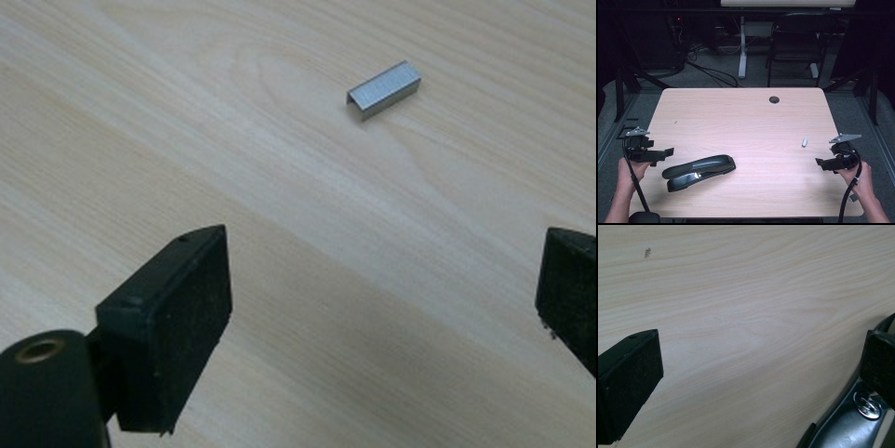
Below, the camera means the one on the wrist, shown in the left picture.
What's the camera's distance to the staple strip @ (382,91)?
A: 0.185 meters B: 0.087 meters
A
How far should the jaws open to grab the staple strip @ (382,91)?
0.014 meters
